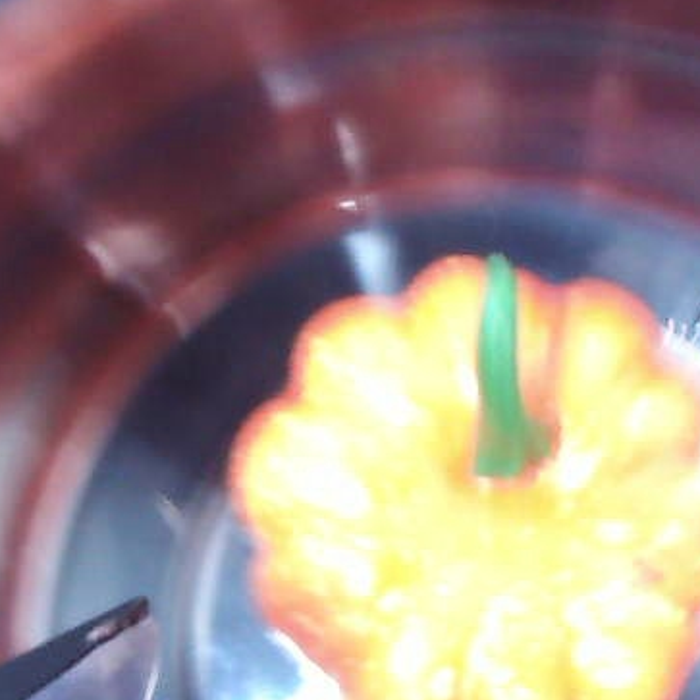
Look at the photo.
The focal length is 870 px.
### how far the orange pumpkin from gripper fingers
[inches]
approx. 0.7 inches

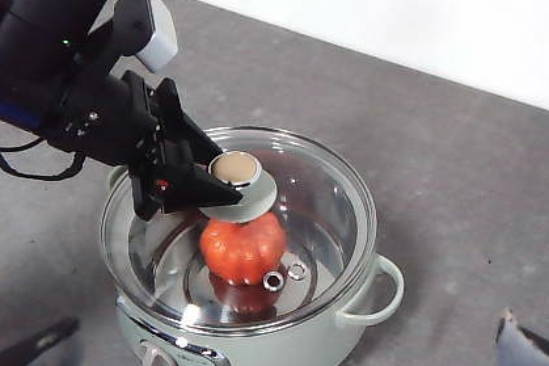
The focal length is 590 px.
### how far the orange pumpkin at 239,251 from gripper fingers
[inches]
approx. 16.0 inches

